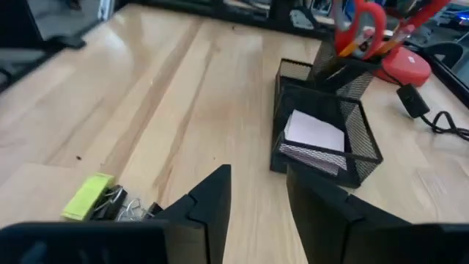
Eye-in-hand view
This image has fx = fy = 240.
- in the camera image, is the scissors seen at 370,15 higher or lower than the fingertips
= higher
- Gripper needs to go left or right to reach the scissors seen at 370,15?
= right
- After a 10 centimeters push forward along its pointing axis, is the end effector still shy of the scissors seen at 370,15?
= yes
